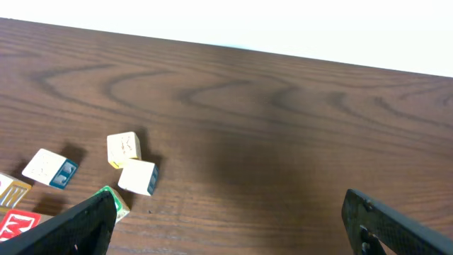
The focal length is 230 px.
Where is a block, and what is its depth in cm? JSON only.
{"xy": [51, 169], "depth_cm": 23.2}
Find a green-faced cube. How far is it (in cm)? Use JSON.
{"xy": [123, 210], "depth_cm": 23.2}
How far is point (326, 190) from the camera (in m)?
0.285
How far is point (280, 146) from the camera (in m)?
0.306
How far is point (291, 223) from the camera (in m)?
0.263
